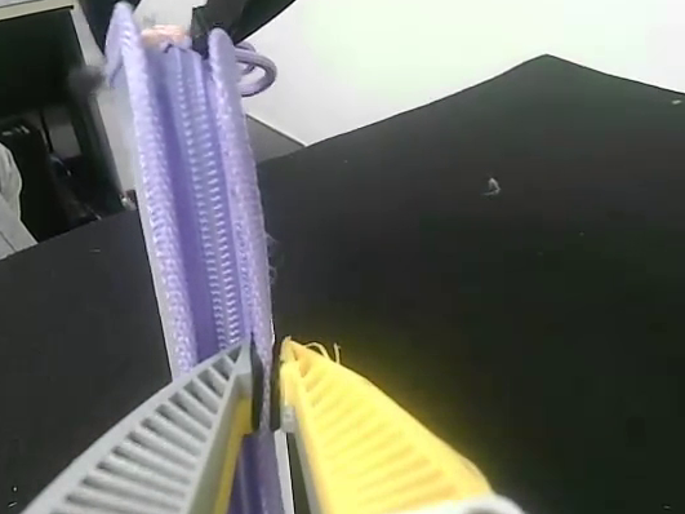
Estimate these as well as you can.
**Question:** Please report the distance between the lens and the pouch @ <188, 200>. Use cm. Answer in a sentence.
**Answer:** The camera is separated from the pouch @ <188, 200> by 14.8 cm.

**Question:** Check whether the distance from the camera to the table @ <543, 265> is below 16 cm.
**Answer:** Nope

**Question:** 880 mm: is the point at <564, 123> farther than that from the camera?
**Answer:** Nope

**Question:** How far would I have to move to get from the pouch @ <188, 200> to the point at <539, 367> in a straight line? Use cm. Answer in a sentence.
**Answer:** The actual distance between the pouch @ <188, 200> and the point at <539, 367> is close to 23.8 cm.

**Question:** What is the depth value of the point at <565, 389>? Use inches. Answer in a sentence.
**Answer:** The point at <565, 389> sits 12.3 in from the camera.

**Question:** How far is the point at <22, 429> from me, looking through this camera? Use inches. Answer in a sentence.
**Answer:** The estimated depth of the point at <22, 429> from the camera is 11.9 in.

